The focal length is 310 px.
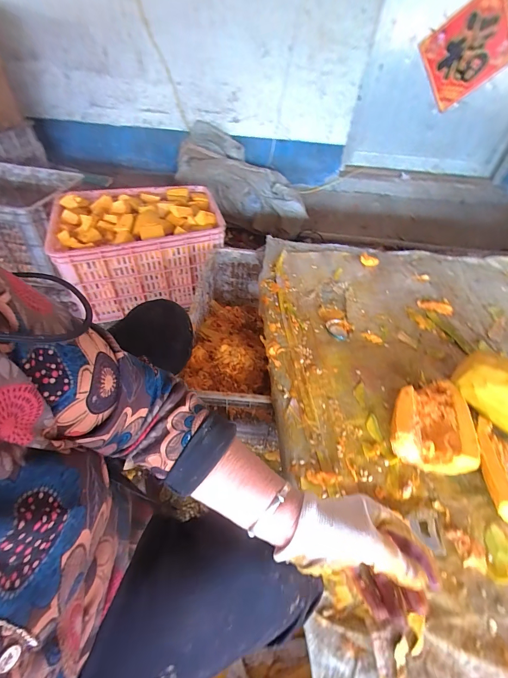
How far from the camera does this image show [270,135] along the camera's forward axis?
61.66 inches

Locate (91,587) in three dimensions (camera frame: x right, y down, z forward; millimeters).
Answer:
(-140, 214, 268)

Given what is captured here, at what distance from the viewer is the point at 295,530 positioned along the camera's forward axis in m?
0.293

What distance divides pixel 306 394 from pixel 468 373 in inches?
12.25

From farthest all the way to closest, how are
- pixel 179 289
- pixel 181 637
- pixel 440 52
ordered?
pixel 440 52, pixel 179 289, pixel 181 637

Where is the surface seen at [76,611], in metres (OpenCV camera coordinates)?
(-0.128, 0.198, 0.226)

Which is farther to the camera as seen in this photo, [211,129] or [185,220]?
[211,129]

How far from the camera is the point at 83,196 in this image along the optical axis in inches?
41.12

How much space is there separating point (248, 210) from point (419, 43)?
1052 mm

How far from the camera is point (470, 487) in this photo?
535 millimetres

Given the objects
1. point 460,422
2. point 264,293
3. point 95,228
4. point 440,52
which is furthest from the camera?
point 440,52

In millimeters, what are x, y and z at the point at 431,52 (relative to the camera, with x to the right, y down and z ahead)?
(788, -1275, 1387)

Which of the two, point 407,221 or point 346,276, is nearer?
point 346,276

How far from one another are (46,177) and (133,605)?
1417 millimetres

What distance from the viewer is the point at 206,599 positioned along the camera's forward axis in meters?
0.312

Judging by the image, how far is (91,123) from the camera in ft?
5.013

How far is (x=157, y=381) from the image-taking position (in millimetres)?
316

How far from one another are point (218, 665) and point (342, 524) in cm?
18.9

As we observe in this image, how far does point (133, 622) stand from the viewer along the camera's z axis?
1.035ft

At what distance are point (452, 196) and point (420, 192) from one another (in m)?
0.191

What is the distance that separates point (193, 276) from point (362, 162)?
127.9 centimetres

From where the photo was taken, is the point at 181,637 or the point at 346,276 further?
the point at 346,276

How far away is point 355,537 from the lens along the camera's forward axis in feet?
0.917
